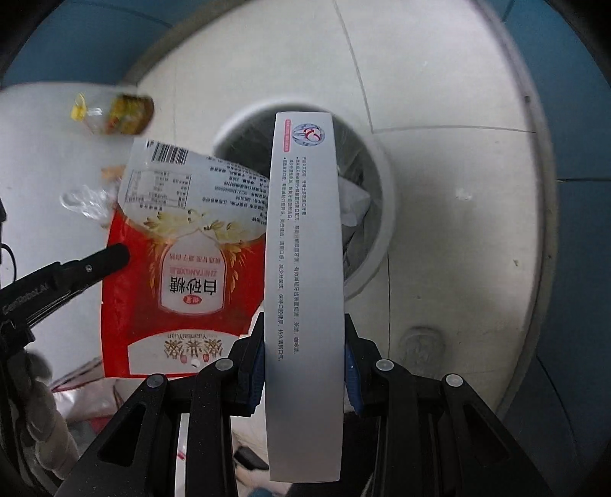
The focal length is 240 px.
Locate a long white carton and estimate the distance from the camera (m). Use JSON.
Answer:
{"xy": [304, 229], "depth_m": 0.115}

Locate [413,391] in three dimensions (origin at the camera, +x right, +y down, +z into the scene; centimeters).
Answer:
(3.5, 4.3, 6.2)

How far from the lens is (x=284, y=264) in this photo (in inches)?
4.29

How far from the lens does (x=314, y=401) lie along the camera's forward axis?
0.092 m

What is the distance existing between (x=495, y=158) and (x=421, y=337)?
406 mm

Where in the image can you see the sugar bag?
(183, 268)

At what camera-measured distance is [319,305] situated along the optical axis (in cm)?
10.4

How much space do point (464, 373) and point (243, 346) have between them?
596mm

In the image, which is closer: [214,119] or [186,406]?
[186,406]

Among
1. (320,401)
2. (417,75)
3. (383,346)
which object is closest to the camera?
(320,401)

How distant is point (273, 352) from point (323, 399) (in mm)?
31

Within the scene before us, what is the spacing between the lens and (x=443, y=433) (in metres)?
0.048

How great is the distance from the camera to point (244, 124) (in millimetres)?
258

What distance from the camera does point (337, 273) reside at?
0.358 feet

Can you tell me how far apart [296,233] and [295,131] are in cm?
7.1

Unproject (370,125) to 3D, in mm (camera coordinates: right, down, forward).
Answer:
(126, -256, 390)

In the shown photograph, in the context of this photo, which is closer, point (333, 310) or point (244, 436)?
point (333, 310)

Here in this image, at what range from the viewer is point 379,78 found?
0.351m

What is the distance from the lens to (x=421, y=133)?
0.358m
